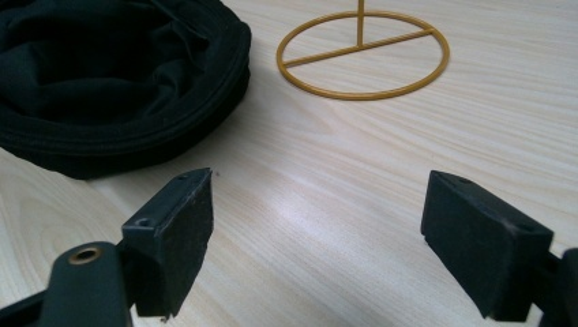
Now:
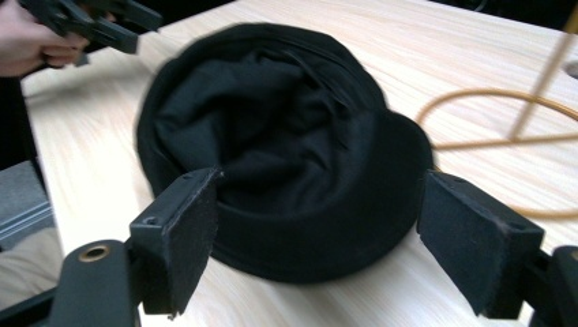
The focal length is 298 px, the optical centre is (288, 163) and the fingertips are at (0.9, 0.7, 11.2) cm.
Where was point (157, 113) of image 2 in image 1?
out of view
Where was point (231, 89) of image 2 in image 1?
[50, 12]
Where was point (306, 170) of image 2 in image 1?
[158, 93]
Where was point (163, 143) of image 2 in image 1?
out of view
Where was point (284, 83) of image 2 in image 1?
[122, 13]
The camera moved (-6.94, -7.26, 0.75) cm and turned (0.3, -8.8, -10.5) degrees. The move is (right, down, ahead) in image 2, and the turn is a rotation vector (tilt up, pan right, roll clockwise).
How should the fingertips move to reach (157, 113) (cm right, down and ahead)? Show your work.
Same point in image 1: out of view, so can't triangulate
Estimated depth: about 21.9 cm
Right of the camera = (x - centre x) * depth / focal length = (157 - 288) * 21.9 / 298 = -9.6 cm
Down from the camera = (y - centre y) * depth / focal length = (113 - 163) * 21.9 / 298 = -3.7 cm
From the fingertips = (right, down, depth) - fingertips = (-9.6, -3.7, 21.9) - (0.9, 0.7, 11.2) = (-10.5, -4.4, 10.7) cm
Would closing now pinch that exact spot? no
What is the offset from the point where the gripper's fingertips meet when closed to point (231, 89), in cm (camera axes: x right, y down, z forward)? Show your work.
Same point in image 1: (50, 12)
Lens distortion: small
Corrected for the turn = (50, 12) rotated by (-0.3, 8.8, 10.5) degrees = (145, -5)
Disparity in y = -5 - 89 = -94 px
Pixels from centre = -5 - 163 = -168 px
Depth = (focal length * move down - pixels from centre * move ahead) / disparity = (298 * (-7.26) - (-168) * 0.75) / (-94) = (-2163.48 - (-126)) / (-94) = -2037.48 / (-94) = 21.7 cm
Right of the camera = (x - centre x) * depth / focal length = (231 - 288) * 21.7 / 298 = -4.2 cm
Down from the camera = (y - centre y) * depth / focal length = (89 - 163) * 21.7 / 298 = -5.4 cm
From the fingertips = (right, down, depth) - fingertips = (-4.2, -5.4, 21.7) - (0.9, 0.7, 11.2) = (-5.1, -6.1, 10.5) cm
Would closing now pinch that exact spot? no
